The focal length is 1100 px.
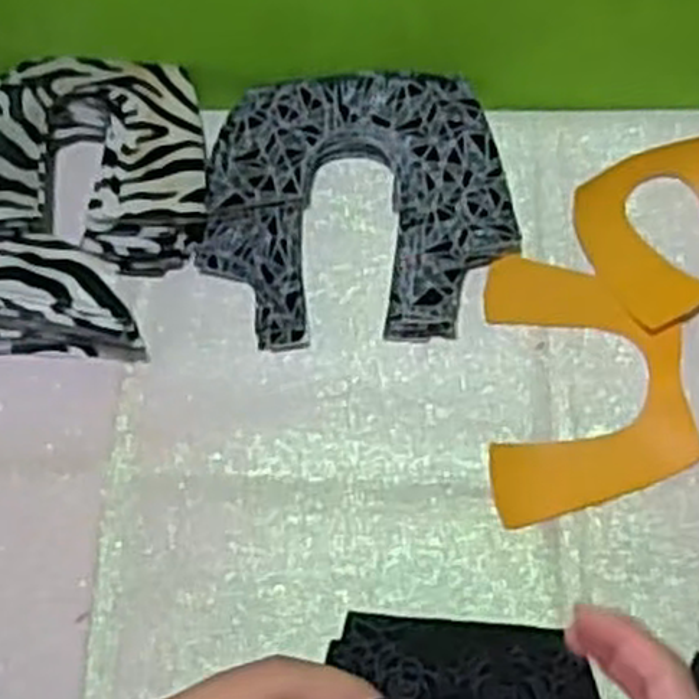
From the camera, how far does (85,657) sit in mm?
606

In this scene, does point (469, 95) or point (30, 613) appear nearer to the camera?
point (30, 613)

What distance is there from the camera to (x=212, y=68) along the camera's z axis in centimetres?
77.5

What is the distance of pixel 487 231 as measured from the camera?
0.689 metres

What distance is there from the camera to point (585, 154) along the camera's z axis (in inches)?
29.37

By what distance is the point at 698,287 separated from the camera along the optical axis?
682 mm

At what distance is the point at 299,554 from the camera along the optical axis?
2.044 ft

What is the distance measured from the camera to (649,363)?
0.664 meters

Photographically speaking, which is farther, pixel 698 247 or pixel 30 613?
pixel 698 247

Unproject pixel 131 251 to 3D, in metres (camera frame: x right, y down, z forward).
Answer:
(-0.136, -0.061, 0.702)

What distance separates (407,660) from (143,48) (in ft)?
1.457

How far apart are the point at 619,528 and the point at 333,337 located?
208 mm

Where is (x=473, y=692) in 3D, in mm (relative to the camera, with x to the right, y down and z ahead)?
(63, 175, 557)

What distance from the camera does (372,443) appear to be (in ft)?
2.145

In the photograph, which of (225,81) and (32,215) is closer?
(32,215)

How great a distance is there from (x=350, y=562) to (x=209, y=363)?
0.156 metres

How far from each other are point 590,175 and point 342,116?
170 millimetres

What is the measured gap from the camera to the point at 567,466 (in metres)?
0.637

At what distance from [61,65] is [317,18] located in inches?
6.85

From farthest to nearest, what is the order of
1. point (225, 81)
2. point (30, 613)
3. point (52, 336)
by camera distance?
point (225, 81) → point (52, 336) → point (30, 613)

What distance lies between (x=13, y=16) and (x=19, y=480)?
12.03 inches

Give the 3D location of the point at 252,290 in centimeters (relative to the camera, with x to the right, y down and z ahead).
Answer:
(-6.1, -3.7, 70.3)

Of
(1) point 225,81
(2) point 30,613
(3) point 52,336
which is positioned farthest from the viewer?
(1) point 225,81
